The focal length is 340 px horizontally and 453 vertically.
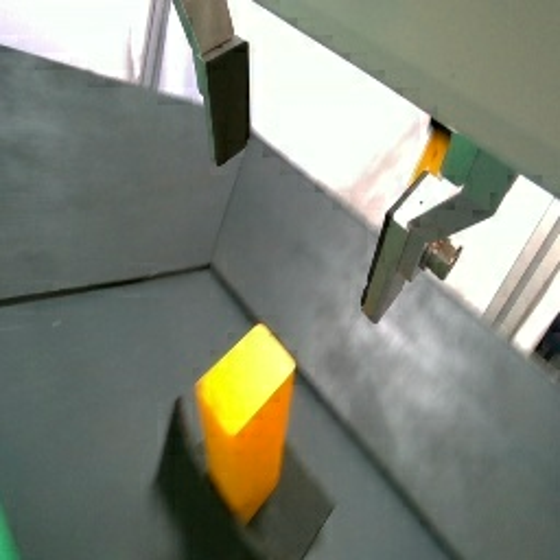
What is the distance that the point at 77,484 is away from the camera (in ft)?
0.886

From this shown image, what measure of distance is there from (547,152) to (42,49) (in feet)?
3.395

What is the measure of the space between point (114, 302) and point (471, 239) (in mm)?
527

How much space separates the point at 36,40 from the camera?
2.609ft

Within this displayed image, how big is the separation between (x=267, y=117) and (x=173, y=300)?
1.448ft

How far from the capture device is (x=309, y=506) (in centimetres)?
31.0

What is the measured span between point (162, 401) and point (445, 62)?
0.343 m

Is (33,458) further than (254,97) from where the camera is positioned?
No

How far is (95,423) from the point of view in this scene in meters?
0.310

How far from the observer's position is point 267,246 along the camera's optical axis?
21.73 inches

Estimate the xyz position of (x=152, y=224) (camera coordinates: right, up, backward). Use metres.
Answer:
(-0.172, 0.062, -0.485)

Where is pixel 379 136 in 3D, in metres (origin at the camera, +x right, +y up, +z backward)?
(0.188, 0.193, -0.603)

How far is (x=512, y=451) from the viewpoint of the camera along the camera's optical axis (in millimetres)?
392

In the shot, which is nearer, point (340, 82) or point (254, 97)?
point (340, 82)

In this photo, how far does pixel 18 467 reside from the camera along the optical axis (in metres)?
0.261

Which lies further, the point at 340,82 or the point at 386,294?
the point at 340,82

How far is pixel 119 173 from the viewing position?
453mm

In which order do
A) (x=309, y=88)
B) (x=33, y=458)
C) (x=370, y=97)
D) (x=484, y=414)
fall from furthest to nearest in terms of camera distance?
1. (x=309, y=88)
2. (x=370, y=97)
3. (x=484, y=414)
4. (x=33, y=458)

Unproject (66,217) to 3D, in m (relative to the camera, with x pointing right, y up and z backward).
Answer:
(-0.243, 0.057, -0.400)

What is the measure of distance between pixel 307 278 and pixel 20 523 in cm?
38.5

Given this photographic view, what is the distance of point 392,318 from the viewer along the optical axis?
474 millimetres

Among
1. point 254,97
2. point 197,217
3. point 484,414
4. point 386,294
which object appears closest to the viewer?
point 386,294

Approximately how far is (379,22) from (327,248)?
449 mm
